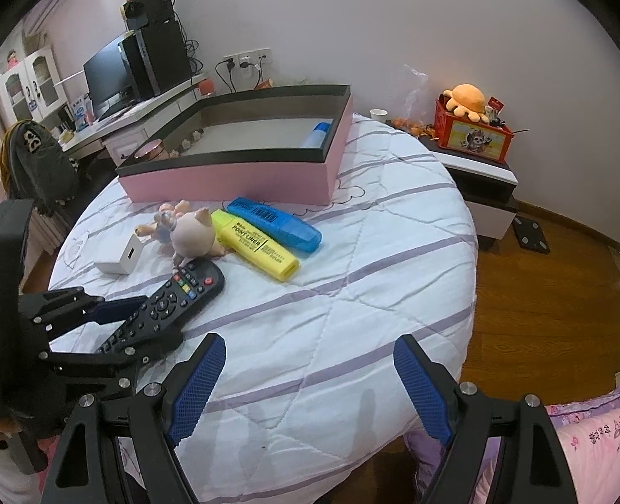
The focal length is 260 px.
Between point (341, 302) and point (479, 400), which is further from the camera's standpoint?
point (341, 302)

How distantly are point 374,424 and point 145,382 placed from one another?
158mm

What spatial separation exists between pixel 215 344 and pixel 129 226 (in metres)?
0.253

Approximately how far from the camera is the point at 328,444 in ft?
0.368

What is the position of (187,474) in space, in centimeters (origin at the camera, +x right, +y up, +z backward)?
(-7.5, -13.3, -9.6)

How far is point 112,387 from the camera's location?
88 mm

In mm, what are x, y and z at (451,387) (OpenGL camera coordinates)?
(48, -45, -68)

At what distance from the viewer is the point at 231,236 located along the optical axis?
0.206 metres

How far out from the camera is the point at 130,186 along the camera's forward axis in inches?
10.67

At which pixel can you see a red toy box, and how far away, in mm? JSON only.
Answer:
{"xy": [470, 133], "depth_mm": 794}

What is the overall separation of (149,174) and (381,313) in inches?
11.25

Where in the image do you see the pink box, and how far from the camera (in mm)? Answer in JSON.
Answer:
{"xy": [238, 180], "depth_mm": 236}

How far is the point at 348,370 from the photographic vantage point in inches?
5.47

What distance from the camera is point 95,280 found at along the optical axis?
0.207 meters

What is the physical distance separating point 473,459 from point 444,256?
6.68 inches

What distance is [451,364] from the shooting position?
14.1 cm

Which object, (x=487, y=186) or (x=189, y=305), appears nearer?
(x=189, y=305)

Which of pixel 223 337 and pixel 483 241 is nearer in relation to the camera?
pixel 223 337

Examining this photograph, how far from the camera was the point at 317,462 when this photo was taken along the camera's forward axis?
10.7cm

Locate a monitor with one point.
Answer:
(106, 85)
